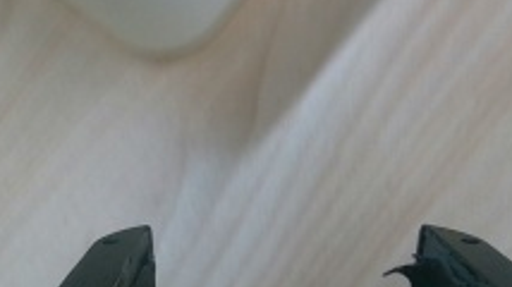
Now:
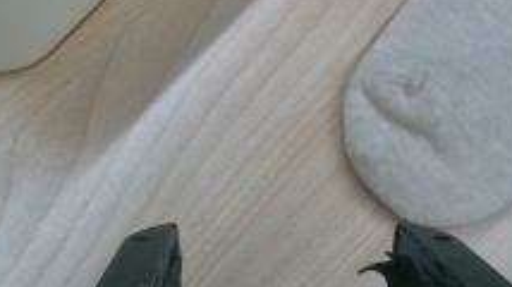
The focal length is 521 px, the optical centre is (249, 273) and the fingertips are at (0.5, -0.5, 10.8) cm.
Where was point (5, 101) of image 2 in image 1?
[176, 84]
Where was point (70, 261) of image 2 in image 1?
[249, 240]
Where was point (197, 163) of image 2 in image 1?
[379, 123]
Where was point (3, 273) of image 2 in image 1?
[183, 254]
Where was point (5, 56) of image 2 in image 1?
[170, 33]
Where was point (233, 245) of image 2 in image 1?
[424, 210]
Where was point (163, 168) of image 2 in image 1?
[342, 133]
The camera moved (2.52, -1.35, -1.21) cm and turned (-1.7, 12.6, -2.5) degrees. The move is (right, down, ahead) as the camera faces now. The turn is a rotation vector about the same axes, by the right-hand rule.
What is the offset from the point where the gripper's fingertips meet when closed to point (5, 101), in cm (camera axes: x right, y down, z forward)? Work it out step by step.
In image 1: (176, 84)
Lens distortion: small
Without the rotation = (176, 84) rotated by (1.7, -12.6, 2.5) degrees = (61, 49)
Disparity in x = 61 - 5 = 56 px
Pixels from centre = 61 - 249 = -188 px
Depth = (focal length × move right - pixels from centre × move ahead) / disparity = (521 × 2.52 - (-188) × (-1.21)) / 56 = (1312.92 - 227.48) / 56 = 1085.44 / 56 = 19.4 cm
Right of the camera = (x - centre x) × depth / focal length = (5 - 249) × 19.4 / 521 = -9.1 cm
Down from the camera = (y - centre y) × depth / focal length = (101 - 273) × 19.4 / 521 = -6.4 cm
Offset = (right, down, depth) - fingertips = (-9.1, -6.4, 19.4) - (0.5, -0.5, 10.8) = (-9.6, -5.9, 8.6) cm
Between the fingers? no
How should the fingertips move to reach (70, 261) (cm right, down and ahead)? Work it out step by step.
In image 1: (249, 240)
Lens distortion: small
Without the rotation = (249, 240) rotated by (1.7, -12.6, 2.5) degrees = (134, 221)
Disparity in x = 134 - 70 = 64 px
Pixels from centre = 134 - 249 = -115 px
Depth = (focal length × move right - pixels from centre × move ahead) / disparity = (521 × 2.52 - (-115) × (-1.21)) / 64 = (1312.92 - 139.15) / 64 = 1173.77 / 64 = 18.3 cm
Right of the camera = (x - centre x) × depth / focal length = (70 - 249) × 18.3 / 521 = -6.3 cm
Down from the camera = (y - centre y) × depth / focal length = (261 - 273) × 18.3 / 521 = -0.4 cm
Offset = (right, down, depth) - fingertips = (-6.3, -0.4, 18.3) - (0.5, -0.5, 10.8) = (-6.8, 0.1, 7.5) cm
Between the fingers? no
